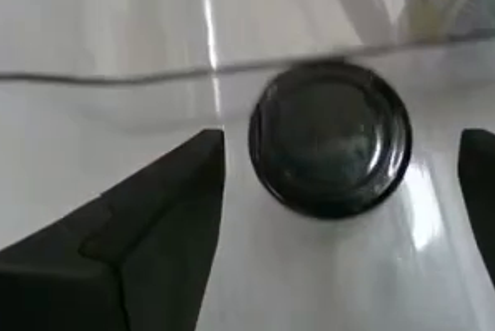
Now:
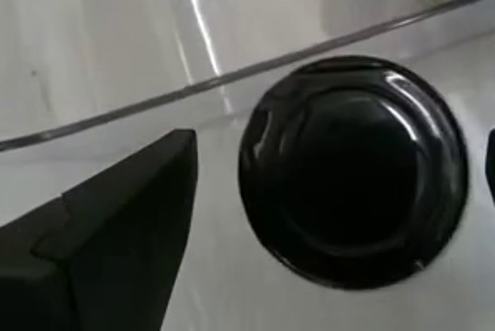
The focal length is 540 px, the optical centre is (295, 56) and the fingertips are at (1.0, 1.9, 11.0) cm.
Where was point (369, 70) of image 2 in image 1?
[351, 72]
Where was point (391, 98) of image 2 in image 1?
[362, 95]
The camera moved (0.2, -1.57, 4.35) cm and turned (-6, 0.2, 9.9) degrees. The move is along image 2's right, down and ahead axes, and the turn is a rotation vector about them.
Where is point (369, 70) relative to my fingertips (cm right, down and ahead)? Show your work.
Same point in image 1: (351, 72)
Lens distortion: small
Without the rotation = (351, 72) rotated by (6, -0.2, -9.9) degrees = (346, 6)
Shift in y = 6 - 70 = -64 px
Pixels from centre = 6 - 56 = -50 px
Depth = (focal length · move down - pixels from centre · move ahead) / shift = (540 · (-1.57) - (-50) · 4.35) / (-64) = (-847.8 - (-217.5)) / (-64) = -630.3 / (-64) = 9.8 cm
Right of the camera = (x - centre x) · depth / focal length = (369 - 295) · 9.8 / 540 = 1.3 cm
Down from the camera = (y - centre y) · depth / focal length = (70 - 56) · 9.8 / 540 = 0.3 cm
Offset = (right, down, depth) - fingertips = (1.3, 0.3, 9.8) - (1.0, 1.9, 11.0) = (0.3, -1.6, -1.2) cm
If I closed now, would that point be between the fingertips? no
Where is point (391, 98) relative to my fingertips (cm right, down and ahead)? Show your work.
Same point in image 1: (362, 95)
Lens distortion: small
Without the rotation = (362, 95) rotated by (6, -0.2, -9.9) degrees = (361, 27)
Shift in y = 27 - 98 = -71 px
Pixels from centre = 27 - 56 = -29 px
Depth = (focal length · move down - pixels from centre · move ahead) / shift = (540 · (-1.57) - (-29) · 4.35) / (-71) = (-847.8 - (-126.15)) / (-71) = -721.65 / (-71) = 10.2 cm
Right of the camera = (x - centre x) · depth / focal length = (391 - 295) · 10.2 / 540 = 1.8 cm
Down from the camera = (y - centre y) · depth / focal length = (98 - 56) · 10.2 / 540 = 0.8 cm
Offset = (right, down, depth) - fingertips = (1.8, 0.8, 10.2) - (1.0, 1.9, 11.0) = (0.8, -1.1, -0.8) cm
If I closed now, would that point be between the fingertips? maybe
